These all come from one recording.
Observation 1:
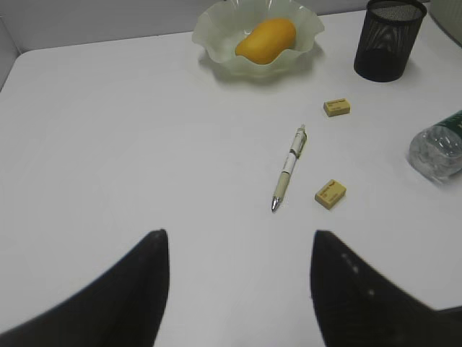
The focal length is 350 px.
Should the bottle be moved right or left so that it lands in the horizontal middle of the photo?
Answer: Left
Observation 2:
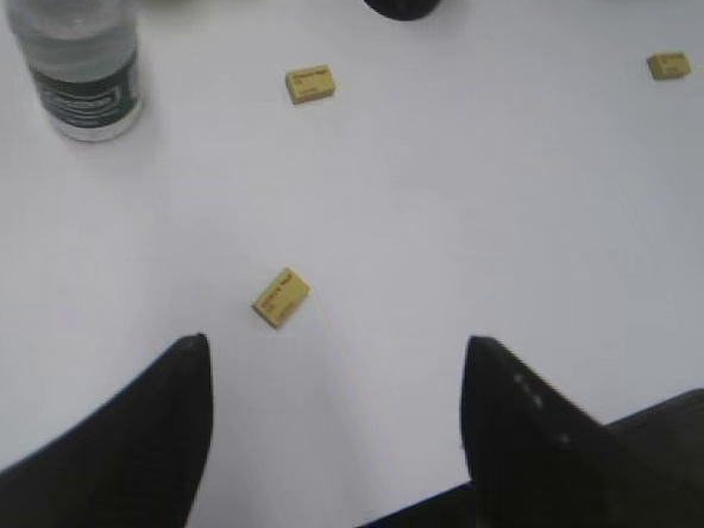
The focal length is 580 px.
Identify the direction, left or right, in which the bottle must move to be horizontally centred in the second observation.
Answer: Right
